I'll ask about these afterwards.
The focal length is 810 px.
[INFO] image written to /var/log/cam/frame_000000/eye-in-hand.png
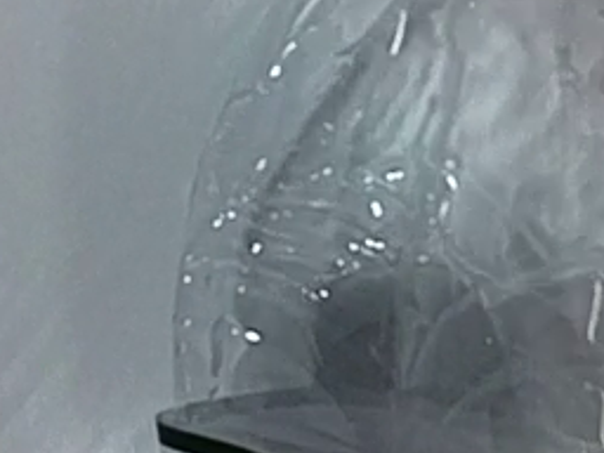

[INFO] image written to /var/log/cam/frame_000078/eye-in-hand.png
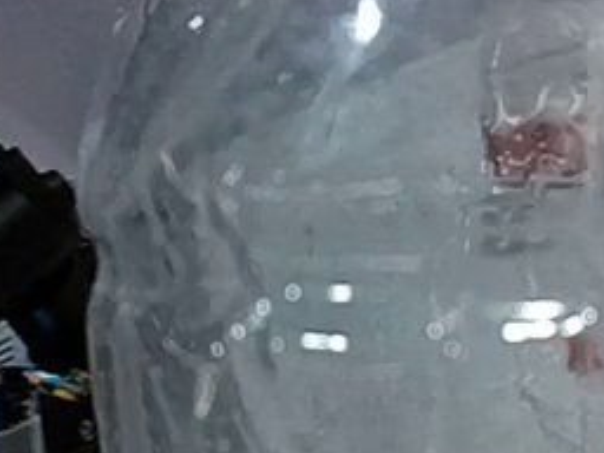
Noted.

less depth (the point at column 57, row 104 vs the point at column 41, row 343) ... the point at column 41, row 343
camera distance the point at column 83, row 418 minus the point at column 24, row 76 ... -6.1 inches
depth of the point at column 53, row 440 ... 19.6 inches
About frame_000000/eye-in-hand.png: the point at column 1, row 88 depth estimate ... 5.2 inches
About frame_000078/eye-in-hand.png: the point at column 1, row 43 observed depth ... 24.9 inches
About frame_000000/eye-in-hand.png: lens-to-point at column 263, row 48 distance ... 5.0 inches
